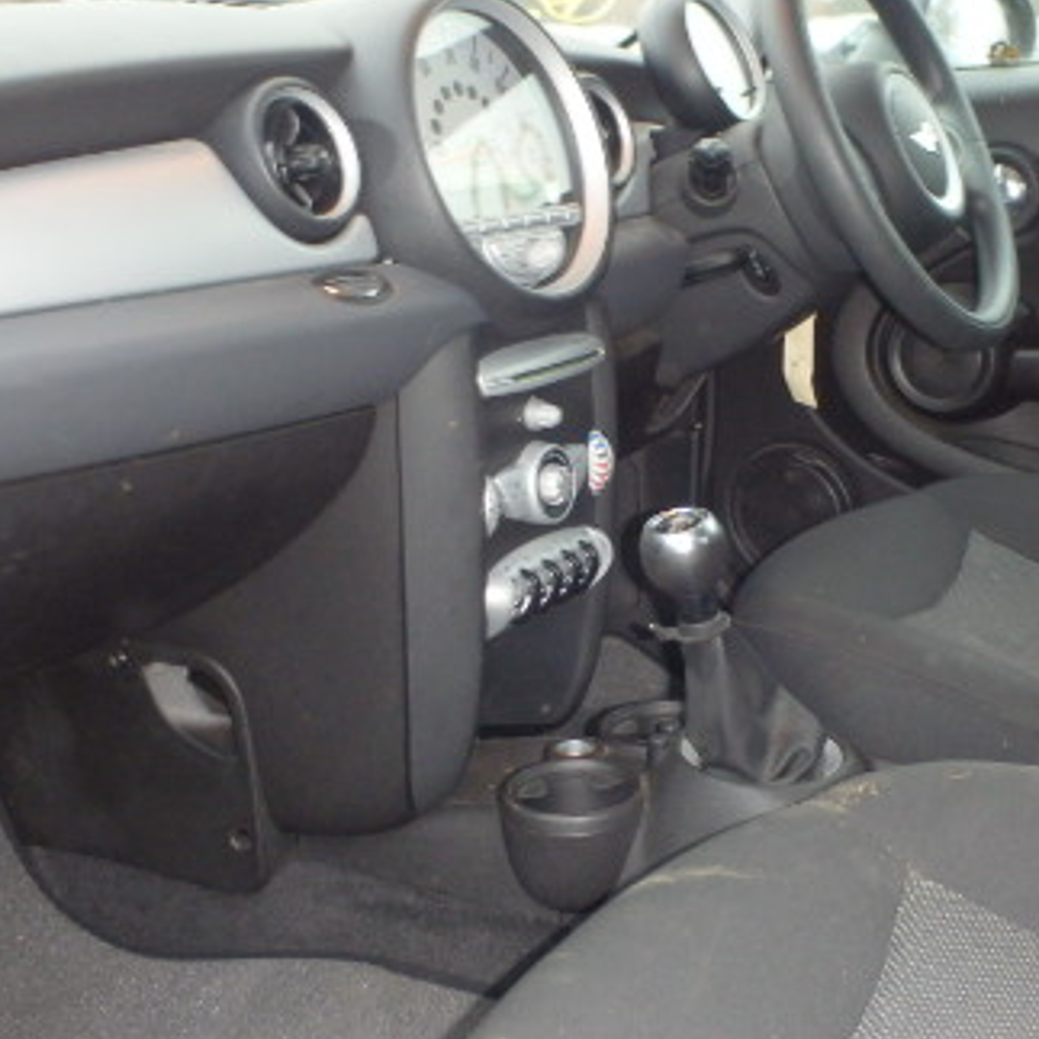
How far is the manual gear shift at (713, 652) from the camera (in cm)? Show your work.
Edge pixels: (646, 517), (781, 786)
Real size ≈ 18.4 cm
Size in the image = √((781 - 646)² + (786 - 517)²) = 301 px
Focal length ≈ 1670 px
Depth = focal length × real size / size in the image = 1670 × 18.4 / 301 = 102.1 cm
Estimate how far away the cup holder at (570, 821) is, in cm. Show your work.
Edge pixels: (570, 753), (570, 915)
Real size ≈ 10.2 cm
Size in the image = 915 - 753 = 162 px
Depth = focal length × real size / size in the image = 1670 × 10.2 / 162 = 105.1 cm
